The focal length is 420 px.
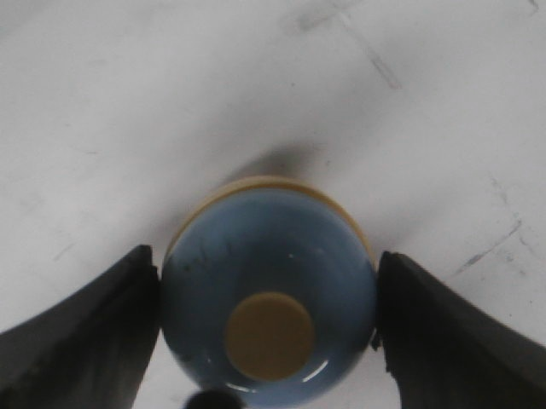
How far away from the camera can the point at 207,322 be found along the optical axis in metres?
0.10

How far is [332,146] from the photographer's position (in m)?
0.17

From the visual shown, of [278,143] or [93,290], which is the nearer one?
[93,290]

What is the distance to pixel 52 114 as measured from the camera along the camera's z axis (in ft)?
0.55

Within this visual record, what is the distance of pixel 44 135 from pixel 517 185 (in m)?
0.20

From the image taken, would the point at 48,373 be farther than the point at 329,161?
No

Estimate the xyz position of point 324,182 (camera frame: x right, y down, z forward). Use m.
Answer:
(0.021, -0.001, 0.174)

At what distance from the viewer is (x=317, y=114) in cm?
17.4

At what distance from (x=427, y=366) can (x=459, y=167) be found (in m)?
0.11

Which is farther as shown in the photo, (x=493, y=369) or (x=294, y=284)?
(x=294, y=284)

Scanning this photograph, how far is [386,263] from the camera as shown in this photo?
11.3 cm

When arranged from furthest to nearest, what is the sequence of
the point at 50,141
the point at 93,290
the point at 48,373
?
the point at 50,141 → the point at 93,290 → the point at 48,373

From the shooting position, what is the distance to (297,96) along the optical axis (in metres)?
0.17

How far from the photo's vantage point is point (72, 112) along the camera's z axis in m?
0.17

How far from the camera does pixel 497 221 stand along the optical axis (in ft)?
0.58

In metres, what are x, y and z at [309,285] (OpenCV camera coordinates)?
(0.008, 0.023, 0.095)

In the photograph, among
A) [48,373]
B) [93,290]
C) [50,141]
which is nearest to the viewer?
[48,373]

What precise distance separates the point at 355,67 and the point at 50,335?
14.6 cm

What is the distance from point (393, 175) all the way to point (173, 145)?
0.302ft

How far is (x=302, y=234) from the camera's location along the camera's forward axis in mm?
98

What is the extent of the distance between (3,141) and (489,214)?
0.658 feet

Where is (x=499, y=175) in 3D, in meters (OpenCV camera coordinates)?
(0.096, -0.004, 0.178)
